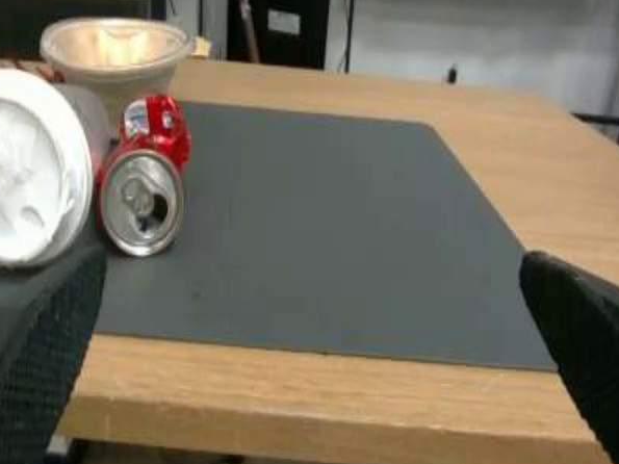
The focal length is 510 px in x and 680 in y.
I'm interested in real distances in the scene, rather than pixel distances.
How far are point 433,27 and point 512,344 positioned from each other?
9.194 ft

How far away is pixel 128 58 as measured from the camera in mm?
575

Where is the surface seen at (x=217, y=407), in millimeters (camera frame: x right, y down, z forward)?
(-43, 61, 230)

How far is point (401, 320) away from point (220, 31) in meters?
2.449

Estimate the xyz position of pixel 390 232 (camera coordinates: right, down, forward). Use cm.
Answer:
(6.1, 0.1, 39.4)

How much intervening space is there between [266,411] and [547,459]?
0.430 feet

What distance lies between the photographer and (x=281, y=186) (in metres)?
0.444

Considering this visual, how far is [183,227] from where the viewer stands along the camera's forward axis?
36.1cm

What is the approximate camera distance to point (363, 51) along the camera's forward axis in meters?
2.905

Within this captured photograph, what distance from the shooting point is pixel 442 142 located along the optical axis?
1.942 ft

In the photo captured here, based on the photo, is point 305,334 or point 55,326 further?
point 305,334

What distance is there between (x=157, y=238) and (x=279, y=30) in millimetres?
2575

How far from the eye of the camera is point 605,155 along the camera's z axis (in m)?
0.617

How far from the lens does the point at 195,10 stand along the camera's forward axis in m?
1.799

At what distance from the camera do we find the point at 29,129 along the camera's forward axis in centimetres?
26.7

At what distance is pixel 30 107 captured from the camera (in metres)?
0.265

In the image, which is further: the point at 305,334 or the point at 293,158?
the point at 293,158

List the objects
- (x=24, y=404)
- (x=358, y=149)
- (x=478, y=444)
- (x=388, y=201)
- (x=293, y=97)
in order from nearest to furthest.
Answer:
(x=24, y=404), (x=478, y=444), (x=388, y=201), (x=358, y=149), (x=293, y=97)

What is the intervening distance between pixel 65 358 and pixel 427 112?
2.117 feet

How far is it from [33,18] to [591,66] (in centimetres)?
310.0

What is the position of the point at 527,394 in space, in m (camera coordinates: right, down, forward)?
(0.110, 0.062, 0.264)

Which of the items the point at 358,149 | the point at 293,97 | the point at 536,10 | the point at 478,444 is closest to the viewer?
the point at 478,444
